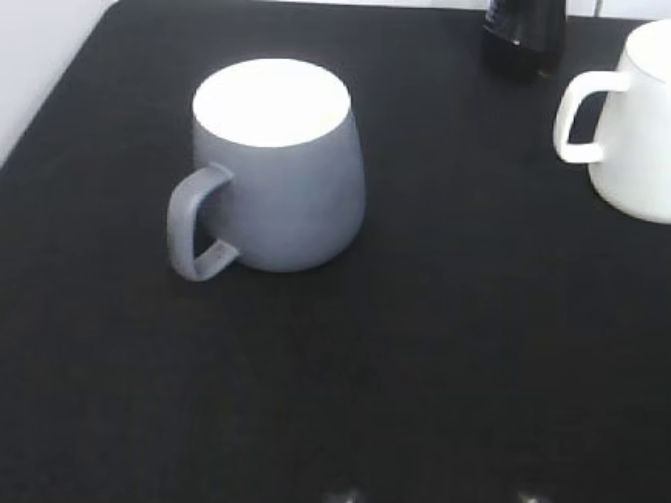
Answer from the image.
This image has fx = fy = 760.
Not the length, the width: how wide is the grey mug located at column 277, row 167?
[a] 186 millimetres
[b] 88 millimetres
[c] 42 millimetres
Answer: b
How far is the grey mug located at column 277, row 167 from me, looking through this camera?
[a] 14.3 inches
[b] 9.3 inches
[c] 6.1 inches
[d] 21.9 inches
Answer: a
